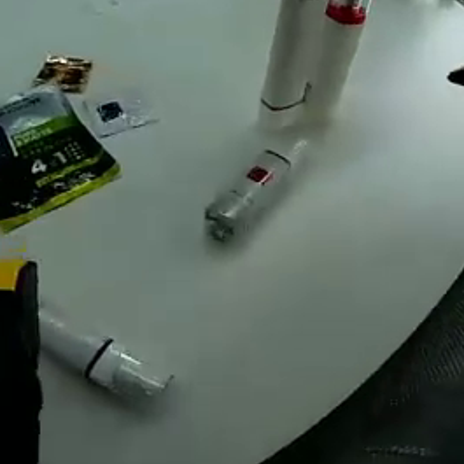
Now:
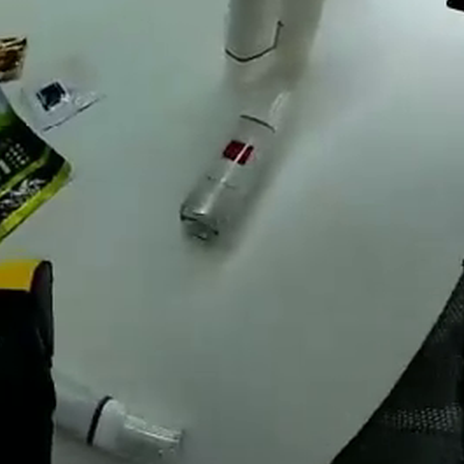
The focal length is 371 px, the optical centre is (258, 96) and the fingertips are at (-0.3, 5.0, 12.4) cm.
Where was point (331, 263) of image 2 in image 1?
[326, 273]
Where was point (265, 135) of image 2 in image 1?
[282, 167]
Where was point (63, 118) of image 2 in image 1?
[119, 130]
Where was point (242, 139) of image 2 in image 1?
[264, 167]
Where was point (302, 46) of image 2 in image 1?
[327, 104]
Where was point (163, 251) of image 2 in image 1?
[185, 242]
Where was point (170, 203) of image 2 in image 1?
[197, 207]
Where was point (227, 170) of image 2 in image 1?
[250, 189]
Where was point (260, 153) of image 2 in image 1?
[277, 180]
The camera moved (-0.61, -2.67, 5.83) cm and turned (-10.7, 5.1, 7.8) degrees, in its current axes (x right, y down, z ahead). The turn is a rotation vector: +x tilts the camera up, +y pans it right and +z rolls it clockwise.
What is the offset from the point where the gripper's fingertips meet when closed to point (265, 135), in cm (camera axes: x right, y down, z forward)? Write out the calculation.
Match in image 1: (282, 167)
Lens distortion: small
With the camera's turn undone = (282, 167) rotated by (10.7, -5.1, -7.8) degrees = (253, 95)
Shift in y = 95 − 135 = -40 px
Pixels from centre = 95 − 96 = -1 px
Depth = (focal length × move down − pixels from centre × move ahead) / shift = (371 × (-2.67) − (-1) × 5.83) / (-40) = (-990.57 − (-5.83)) / (-40) = -984.74 / (-40) = 24.6 cm
Right of the camera = (x − centre x) × depth / focal length = (265 − 258) × 24.6 / 371 = 0.5 cm
Down from the camera = (y − centre y) × depth / focal length = (135 − 96) × 24.6 / 371 = 2.6 cm
From the fingertips = (right, down, depth) − fingertips = (0.5, 2.6, 24.6) − (-0.3, 5.0, 12.4) = (0.8, -2.4, 12.2) cm
Would the fingertips close on that exact spot? no
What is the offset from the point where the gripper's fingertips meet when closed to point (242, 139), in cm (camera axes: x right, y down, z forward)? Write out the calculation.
Match in image 1: (264, 167)
Lens distortion: small
With the camera's turn undone = (264, 167) rotated by (10.7, -5.1, -7.8) degrees = (236, 98)
Shift in y = 98 − 139 = -41 px
Pixels from centre = 98 − 96 = 2 px
Depth = (focal length × move down − pixels from centre × move ahead) / shift = (371 × (-2.67) − 2 × 5.83) / (-41) = (-990.57 − 11.66) / (-41) = -1002.23 / (-41) = 24.4 cm
Right of the camera = (x − centre x) × depth / focal length = (242 − 258) × 24.4 / 371 = -1.1 cm
Down from the camera = (y − centre y) × depth / focal length = (139 − 96) × 24.4 / 371 = 2.8 cm
From the fingertips = (right, down, depth) − fingertips = (-1.1, 2.8, 24.4) − (-0.3, 5.0, 12.4) = (-0.8, -2.2, 12.0) cm
Would the fingertips close on that exact spot? no
